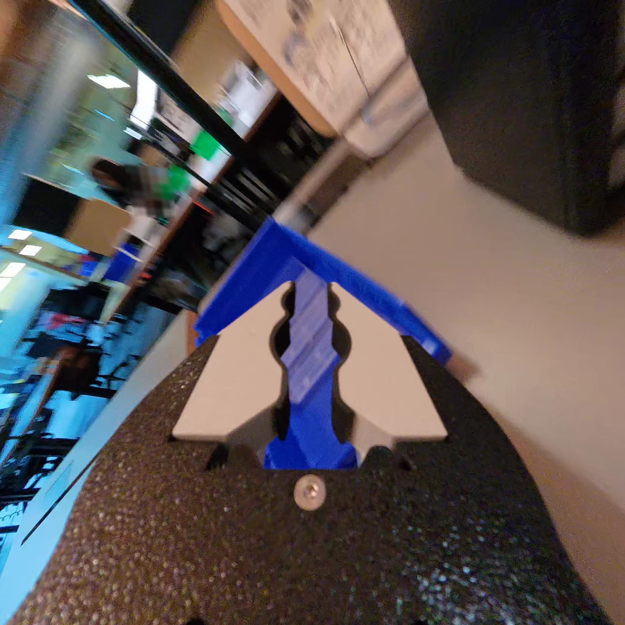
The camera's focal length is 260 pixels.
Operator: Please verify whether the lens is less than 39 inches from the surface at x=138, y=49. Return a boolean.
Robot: True
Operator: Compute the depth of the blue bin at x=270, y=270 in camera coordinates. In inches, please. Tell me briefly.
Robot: Close to 16.6 inches.
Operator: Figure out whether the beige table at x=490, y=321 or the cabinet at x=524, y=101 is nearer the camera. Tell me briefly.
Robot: Looks like the cabinet.
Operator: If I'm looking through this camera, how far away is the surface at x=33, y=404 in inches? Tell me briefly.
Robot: Close to 93.4 inches.
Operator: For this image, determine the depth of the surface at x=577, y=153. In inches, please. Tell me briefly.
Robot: The camera is 6.1 inches from the surface at x=577, y=153.
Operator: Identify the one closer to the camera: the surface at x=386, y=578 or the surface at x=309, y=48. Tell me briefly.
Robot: The nearer one is the surface at x=386, y=578.
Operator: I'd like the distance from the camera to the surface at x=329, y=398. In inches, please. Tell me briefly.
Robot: It's roughly 12.2 inches from the lens.
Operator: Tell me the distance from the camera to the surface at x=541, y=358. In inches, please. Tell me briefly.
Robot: I'd say 7.9 inches.
